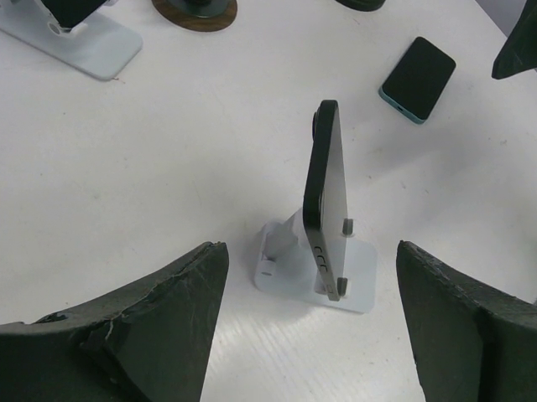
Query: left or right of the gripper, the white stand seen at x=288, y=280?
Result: left
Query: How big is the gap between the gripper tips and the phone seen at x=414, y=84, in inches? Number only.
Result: 14.8
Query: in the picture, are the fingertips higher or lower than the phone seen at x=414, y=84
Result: lower
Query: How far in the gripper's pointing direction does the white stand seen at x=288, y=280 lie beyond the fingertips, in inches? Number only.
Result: 2.5
